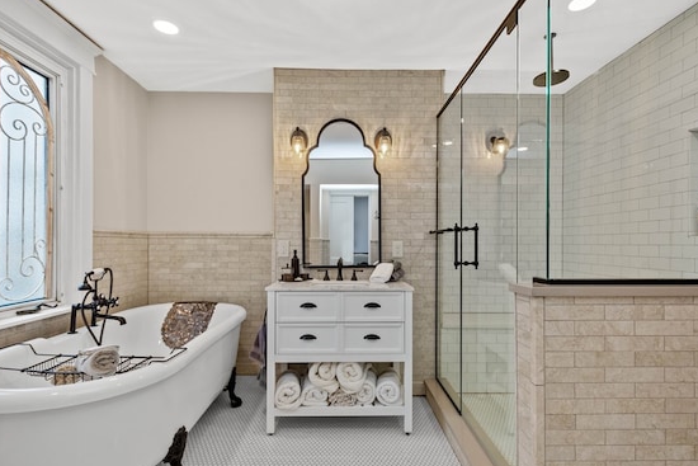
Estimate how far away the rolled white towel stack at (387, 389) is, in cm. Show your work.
Opposite edges: (389, 368), (389, 405)
Real size ≈ 22.8 cm
Size in the image = 405 − 368 = 37 px
Focal length ≈ 400 px
Distance = focal length × real size / size in the image = 400 × 22.8 / 37 = 246.5 cm
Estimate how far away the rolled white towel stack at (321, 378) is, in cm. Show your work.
Opposite edges: (308, 378), (336, 378)
Real size ≈ 17.5 cm
Size in the image = 336 − 308 = 28 px
Distance = focal length × real size / size in the image = 400 × 17.5 / 28 = 250.0 cm
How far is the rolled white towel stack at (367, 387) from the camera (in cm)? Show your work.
Opposite edges: (368, 364), (366, 406)
Real size ≈ 25.8 cm
Size in the image = √((368 − 366)² + (406 − 364)²) = 42 px
Distance = focal length × real size / size in the image = 400 × 25.8 / 42 = 245.7 cm
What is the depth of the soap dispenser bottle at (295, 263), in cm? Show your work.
Opposite edges: (294, 249), (296, 279)
Real size ≈ 22.3 cm
Size in the image = √((296 − 294)² + (279 − 249)²) = 30 px
Distance = focal length × real size / size in the image = 400 × 22.3 / 30 = 297.3 cm
